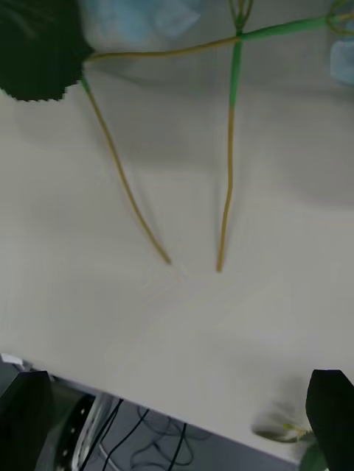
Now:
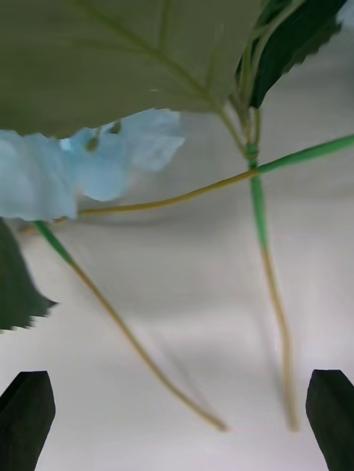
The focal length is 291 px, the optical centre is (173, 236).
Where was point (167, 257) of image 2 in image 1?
[162, 114]
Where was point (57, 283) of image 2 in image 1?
[70, 118]
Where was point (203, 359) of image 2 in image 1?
[168, 204]
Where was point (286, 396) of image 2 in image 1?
[220, 244]
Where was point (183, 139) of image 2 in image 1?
[199, 13]
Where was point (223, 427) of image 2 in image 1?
[169, 262]
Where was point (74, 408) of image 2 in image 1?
[60, 228]
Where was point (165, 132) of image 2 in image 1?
[187, 1]
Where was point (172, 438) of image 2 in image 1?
[129, 264]
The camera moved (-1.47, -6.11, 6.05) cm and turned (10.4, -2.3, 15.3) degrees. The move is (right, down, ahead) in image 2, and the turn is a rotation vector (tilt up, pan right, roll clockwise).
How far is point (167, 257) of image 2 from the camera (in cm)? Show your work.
In image 1: (162, 114)
Lens distortion: small
Corrected for the turn = (162, 114) rotated by (-10.4, 2.3, -15.3) degrees = (151, 177)
Parallax in y = 177 - 257 = -80 px
Pixels from centre = 177 - 236 = -59 px
Depth = (focal length × move down - pixels from centre × move ahead) / parallax = (291 × (-6.11) - (-59) × 6.05) / (-80) = (-1778.01 - (-356.95)) / (-80) = -1421.06 / (-80) = 17.8 cm
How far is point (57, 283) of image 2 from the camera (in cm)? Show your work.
In image 1: (70, 118)
Lens distortion: small
Corrected for the turn = (70, 118) rotated by (-10.4, 2.3, -15.3) degrees = (68, 204)
Parallax in y = 204 - 283 = -79 px
Pixels from centre = 204 - 236 = -32 px
Depth = (focal length × move down - pixels from centre × move ahead) / parallax = (291 × (-6.11) - (-32) × 6.05) / (-79) = (-1778.01 - (-193.6)) / (-79) = -1584.41 / (-79) = 20.1 cm
